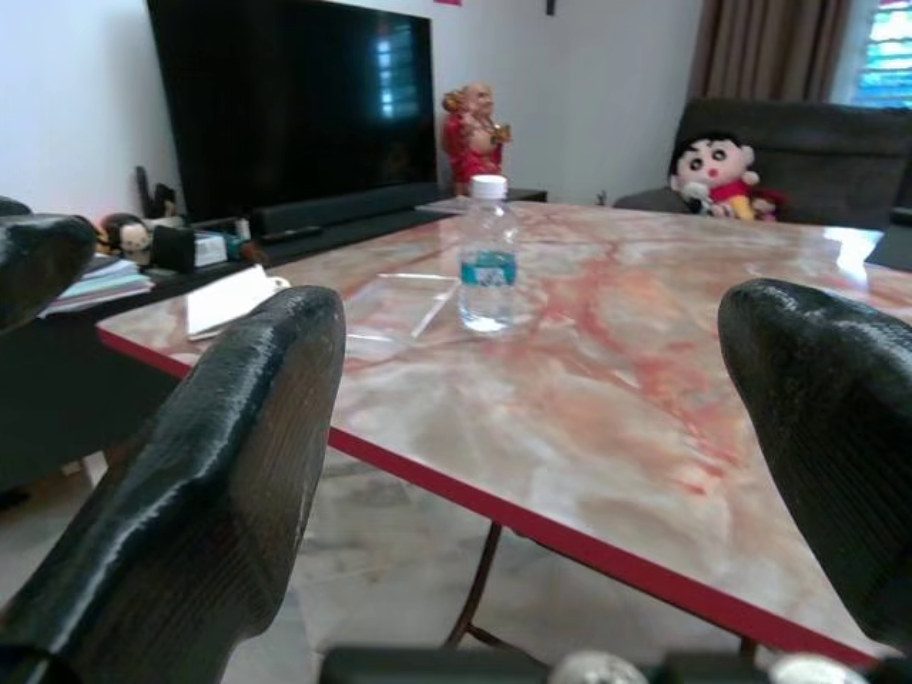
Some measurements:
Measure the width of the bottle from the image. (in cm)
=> around 4.7 cm
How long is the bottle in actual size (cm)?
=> around 13.4 cm
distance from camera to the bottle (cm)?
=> around 48.7 cm
